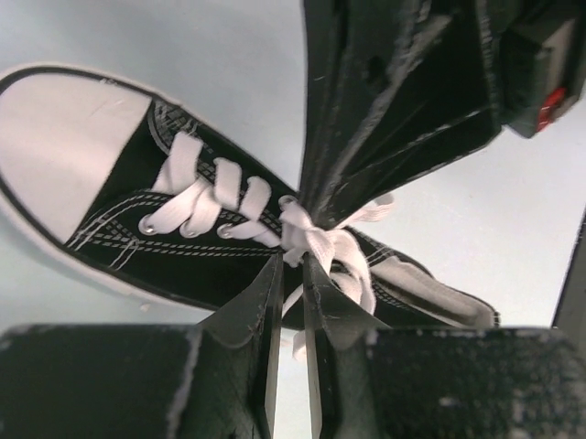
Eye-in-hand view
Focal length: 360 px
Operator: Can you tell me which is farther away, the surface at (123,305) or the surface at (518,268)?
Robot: The surface at (518,268)
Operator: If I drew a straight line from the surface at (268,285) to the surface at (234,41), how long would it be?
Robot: 0.160 m
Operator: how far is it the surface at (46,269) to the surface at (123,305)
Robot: 0.040 m
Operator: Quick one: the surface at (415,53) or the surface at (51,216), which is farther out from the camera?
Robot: The surface at (51,216)
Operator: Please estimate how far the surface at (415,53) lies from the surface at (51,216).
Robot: 0.143 m
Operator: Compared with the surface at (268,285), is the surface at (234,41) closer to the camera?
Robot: No
